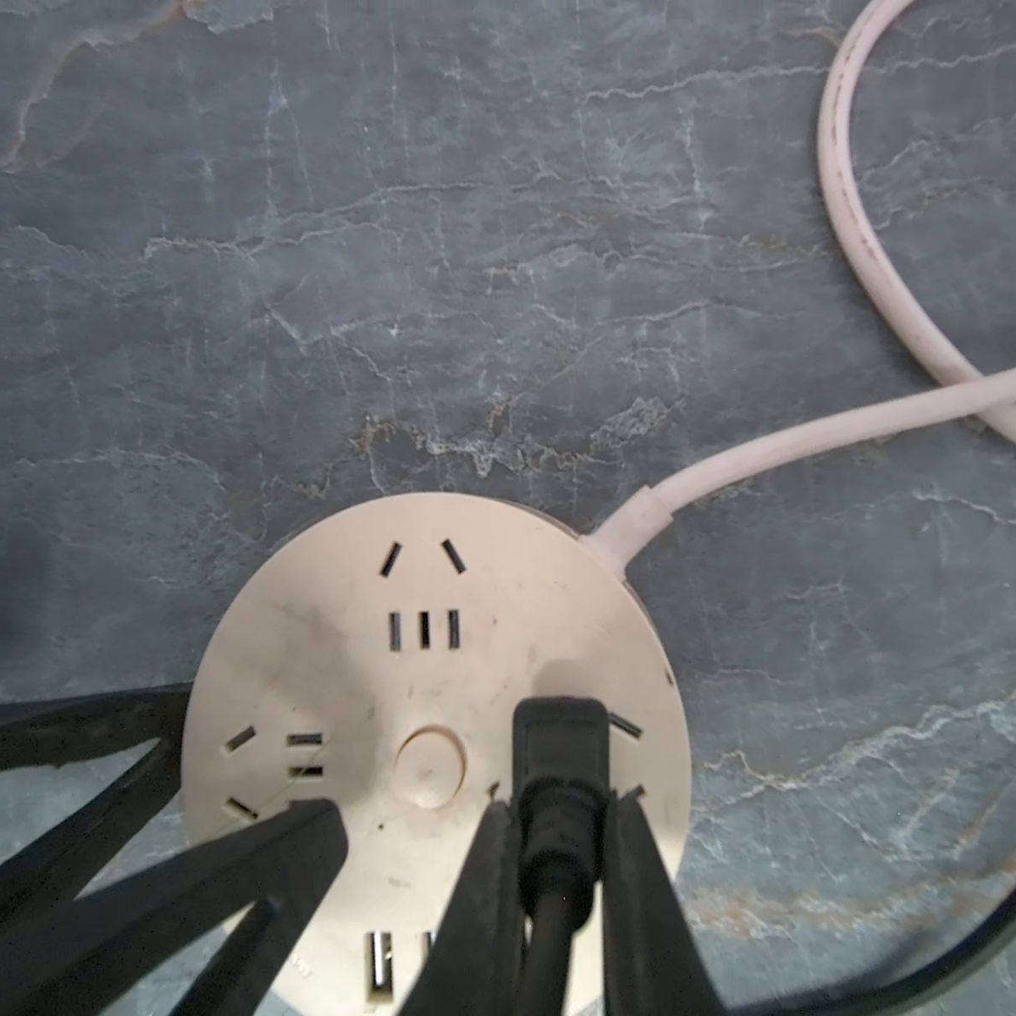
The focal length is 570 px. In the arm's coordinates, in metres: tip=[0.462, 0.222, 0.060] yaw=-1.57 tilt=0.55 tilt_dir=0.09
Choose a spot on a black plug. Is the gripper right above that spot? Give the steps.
Black plug: at (559, 748)
Spot straight below the gripper: (566, 829)
Gap right in the picture ~ -0.002 m
Gap up in the picture ~ 0.011 m
Picture right, in the arm's axes = (cos(yaw), sin(yaw)) = (cos(-1.57), sin(-1.57)) = (0.001, -1.000)
Picture up, in the arm's axes = (-sin(yaw), cos(yaw)) = (1.000, 0.001)
Move = gap right * picture right + gap up * picture up = -0.002 * (0.001, -1.000) + 0.011 * (1.000, 0.001) = (0.011, 0.002) m
Target = tip + move = (0.462, 0.222) + (0.011, 0.002) = (0.473, 0.224) m
Length of the move = sqrt(0.011**2 + 0.002**2) = 0.011 m
Lined up (within 0.02 m)? 0.011 < 0.02, so yes
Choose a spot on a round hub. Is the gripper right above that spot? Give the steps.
Round hub: at (330, 670)
Spot straight below the gripper: (566, 829)
Gap right in the picture ~ -0.051 m
Gap up in the picture ~ 0.020 m
Picture right, in the arm's axes = (cos(yaw), sin(yaw)) = (cos(-1.57), sin(-1.57)) = (0.001, -1.000)
Picture up, in the arm's axes = (-sin(yaw), cos(yaw)) = (1.000, 0.001)
Move = gap right * picture right + gap up * picture up = -0.051 * (0.001, -1.000) + 0.020 * (1.000, 0.001) = (0.020, 0.051) m
Target = tip + move = (0.462, 0.222) + (0.020, 0.051) = (0.482, 0.273) m
Length of the move = sqrt(0.020**2 + 0.051**2) = 0.055 m
Lined up (within 0.02 m)? 0.055 >= 0.02, so no
